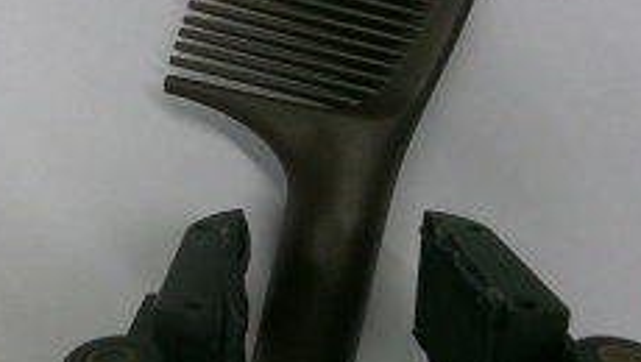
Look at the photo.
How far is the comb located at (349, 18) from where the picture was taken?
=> 11.0 cm
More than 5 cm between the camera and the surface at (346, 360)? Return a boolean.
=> true
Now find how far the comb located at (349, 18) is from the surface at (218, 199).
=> 4.1 cm
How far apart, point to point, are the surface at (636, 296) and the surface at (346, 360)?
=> 7.0 cm
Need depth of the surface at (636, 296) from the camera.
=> 13.0 cm
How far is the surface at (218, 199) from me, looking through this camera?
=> 11.4 cm
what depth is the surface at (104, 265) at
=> 11.0 cm
